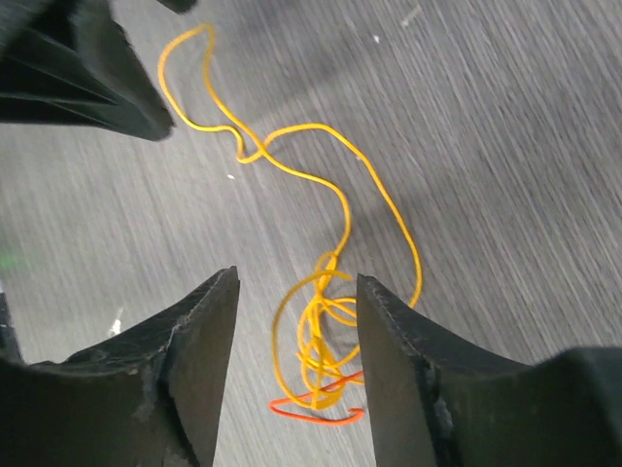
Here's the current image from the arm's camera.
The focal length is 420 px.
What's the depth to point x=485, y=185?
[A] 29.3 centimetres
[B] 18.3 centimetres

[B]

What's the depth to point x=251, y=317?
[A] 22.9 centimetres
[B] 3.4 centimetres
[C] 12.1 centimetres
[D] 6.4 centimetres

[A]

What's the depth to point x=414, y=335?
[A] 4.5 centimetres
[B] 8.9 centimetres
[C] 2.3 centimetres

[B]

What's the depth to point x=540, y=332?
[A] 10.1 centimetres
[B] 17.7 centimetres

[B]

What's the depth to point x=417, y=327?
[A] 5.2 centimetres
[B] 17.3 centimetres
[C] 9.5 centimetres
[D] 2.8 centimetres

[C]

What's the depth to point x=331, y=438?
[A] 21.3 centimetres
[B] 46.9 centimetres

[A]

